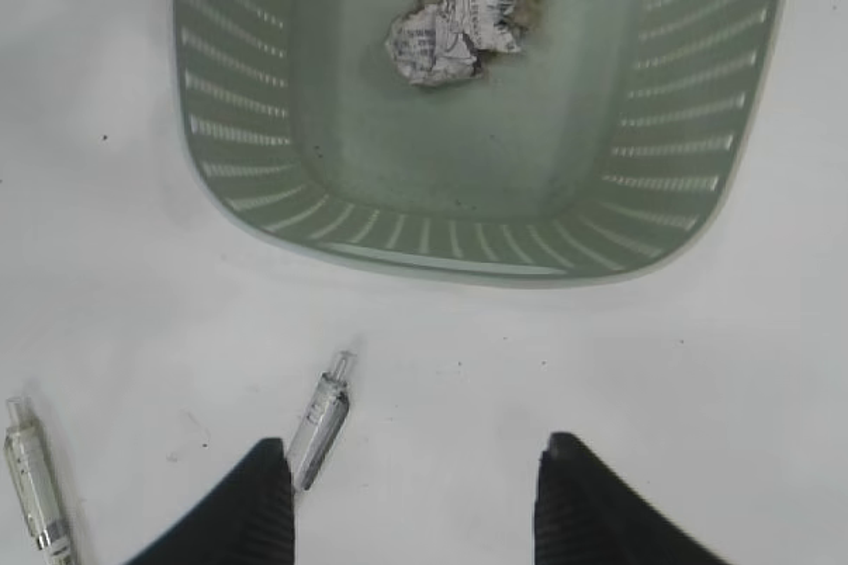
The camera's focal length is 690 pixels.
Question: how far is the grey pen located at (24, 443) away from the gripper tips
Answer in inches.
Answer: 8.9

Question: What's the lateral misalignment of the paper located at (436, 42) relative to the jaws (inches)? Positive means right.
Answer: +0.5

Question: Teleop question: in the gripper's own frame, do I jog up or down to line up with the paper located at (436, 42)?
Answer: up

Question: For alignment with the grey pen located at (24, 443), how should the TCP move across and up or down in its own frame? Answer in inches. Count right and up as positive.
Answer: [-6.0, -3.6]

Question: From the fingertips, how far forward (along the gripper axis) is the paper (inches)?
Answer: 6.3

